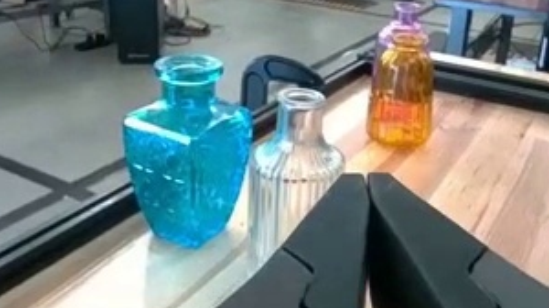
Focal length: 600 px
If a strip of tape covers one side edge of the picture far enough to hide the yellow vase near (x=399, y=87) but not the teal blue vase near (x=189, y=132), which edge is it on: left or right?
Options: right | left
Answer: right
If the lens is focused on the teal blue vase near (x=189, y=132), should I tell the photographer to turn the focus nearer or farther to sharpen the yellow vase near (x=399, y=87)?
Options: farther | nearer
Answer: farther
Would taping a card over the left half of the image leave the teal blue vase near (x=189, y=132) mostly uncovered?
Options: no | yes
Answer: no
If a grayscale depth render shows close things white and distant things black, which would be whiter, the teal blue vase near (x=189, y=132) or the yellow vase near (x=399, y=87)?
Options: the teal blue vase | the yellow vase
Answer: the teal blue vase
